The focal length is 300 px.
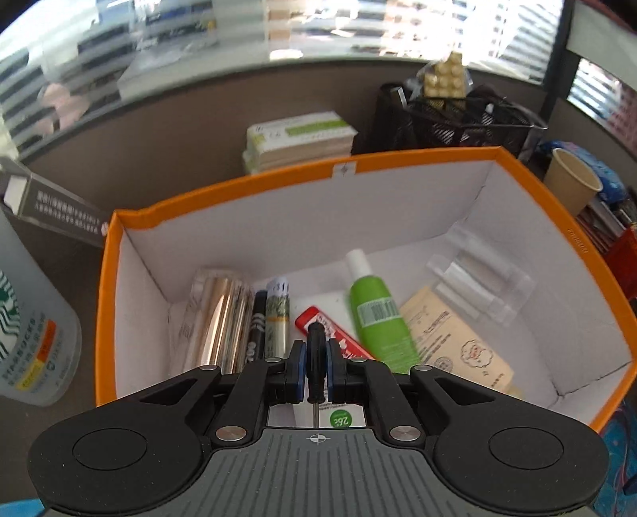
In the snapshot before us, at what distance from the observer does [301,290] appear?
23.0 cm

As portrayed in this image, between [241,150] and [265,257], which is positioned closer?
[265,257]

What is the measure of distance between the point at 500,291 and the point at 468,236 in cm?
6.1

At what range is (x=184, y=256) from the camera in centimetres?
17.9

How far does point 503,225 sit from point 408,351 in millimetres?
140

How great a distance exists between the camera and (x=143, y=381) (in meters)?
0.127

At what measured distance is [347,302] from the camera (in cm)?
20.5

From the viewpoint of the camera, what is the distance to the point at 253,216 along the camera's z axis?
172 millimetres

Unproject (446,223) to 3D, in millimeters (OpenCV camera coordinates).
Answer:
(116, -47, 252)

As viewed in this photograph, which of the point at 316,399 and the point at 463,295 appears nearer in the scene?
the point at 316,399

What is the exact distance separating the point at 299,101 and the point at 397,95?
0.310 feet

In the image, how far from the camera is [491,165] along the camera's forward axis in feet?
0.666

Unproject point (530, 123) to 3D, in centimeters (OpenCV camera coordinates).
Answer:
(25.3, -18.1, 25.4)

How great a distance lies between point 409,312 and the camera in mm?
209

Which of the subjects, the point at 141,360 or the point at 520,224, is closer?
the point at 141,360

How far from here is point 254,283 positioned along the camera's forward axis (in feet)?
0.753

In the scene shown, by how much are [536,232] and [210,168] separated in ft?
0.979

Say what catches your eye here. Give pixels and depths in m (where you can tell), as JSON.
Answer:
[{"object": "paper cup", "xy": [573, 179]}, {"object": "orange box", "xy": [589, 255]}, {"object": "small black screwdriver", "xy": [317, 358], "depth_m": 0.121}]
